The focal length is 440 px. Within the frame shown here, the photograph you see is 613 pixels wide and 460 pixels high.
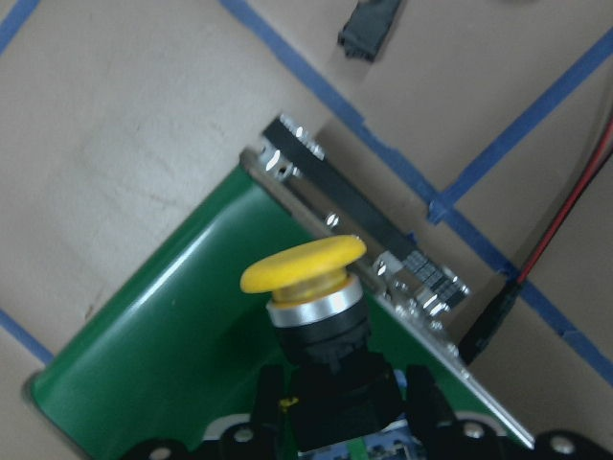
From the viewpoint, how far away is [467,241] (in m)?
0.248

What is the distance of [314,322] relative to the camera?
140 mm

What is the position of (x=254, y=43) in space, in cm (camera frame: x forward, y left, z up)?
(23.8, 2.9, 10.1)

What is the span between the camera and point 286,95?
0.242 m

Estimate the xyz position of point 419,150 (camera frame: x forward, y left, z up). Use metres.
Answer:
(0.242, -0.060, 0.044)

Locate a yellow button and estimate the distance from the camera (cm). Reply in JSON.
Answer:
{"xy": [306, 278], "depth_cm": 14.1}

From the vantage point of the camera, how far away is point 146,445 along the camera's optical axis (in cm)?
10.4

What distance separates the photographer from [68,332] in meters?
0.279

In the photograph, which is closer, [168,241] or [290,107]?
[168,241]

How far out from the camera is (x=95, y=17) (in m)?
0.242

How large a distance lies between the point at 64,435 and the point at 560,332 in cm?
26.3

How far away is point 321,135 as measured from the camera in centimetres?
24.4

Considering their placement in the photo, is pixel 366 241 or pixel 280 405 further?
pixel 366 241

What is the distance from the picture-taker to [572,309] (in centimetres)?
25.1

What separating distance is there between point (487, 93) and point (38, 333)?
0.302 metres

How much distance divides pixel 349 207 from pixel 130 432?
0.140 meters

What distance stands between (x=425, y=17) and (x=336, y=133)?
0.243 feet
